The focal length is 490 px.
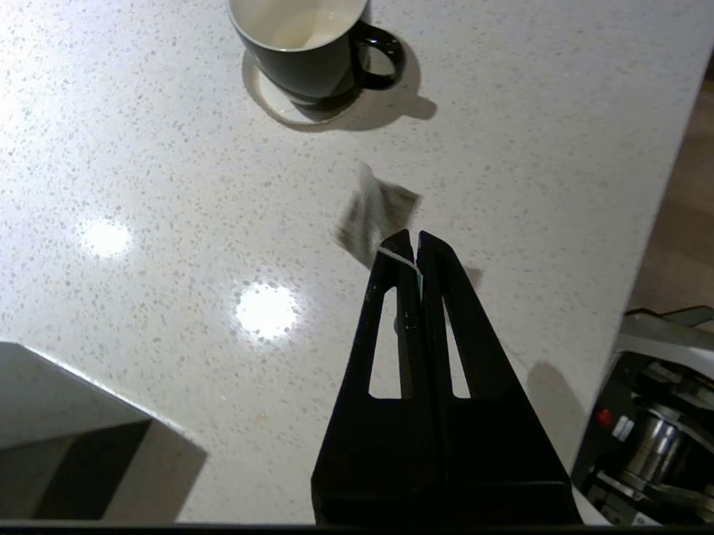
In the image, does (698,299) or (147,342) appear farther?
(698,299)

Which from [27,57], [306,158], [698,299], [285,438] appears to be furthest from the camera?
[698,299]

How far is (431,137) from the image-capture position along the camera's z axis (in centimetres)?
37.6

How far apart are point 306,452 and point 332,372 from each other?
5.7 centimetres

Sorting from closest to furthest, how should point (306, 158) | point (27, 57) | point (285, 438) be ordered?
1. point (285, 438)
2. point (306, 158)
3. point (27, 57)

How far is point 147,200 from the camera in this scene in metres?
0.39

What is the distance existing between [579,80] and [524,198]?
10.5 cm

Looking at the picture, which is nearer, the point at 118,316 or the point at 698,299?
the point at 118,316

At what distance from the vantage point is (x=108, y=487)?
33.3 cm

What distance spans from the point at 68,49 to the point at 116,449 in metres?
0.34

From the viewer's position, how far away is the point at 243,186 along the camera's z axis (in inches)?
15.10

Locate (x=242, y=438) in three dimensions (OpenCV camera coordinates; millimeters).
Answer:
(-81, 121, 345)

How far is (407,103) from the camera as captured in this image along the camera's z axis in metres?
0.38

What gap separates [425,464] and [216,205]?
342 millimetres

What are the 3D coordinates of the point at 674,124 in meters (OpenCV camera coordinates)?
(0.239, -0.108, 0.355)

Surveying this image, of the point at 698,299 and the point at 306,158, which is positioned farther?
the point at 698,299

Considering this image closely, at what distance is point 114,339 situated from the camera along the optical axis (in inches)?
14.49

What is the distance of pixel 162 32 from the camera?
1.375 ft

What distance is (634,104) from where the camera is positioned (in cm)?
36.1

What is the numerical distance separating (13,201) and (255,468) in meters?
0.29

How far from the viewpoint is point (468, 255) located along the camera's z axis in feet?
1.16

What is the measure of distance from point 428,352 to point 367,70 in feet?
1.04

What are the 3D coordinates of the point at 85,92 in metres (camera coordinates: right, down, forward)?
(-0.228, -0.147, 0.415)
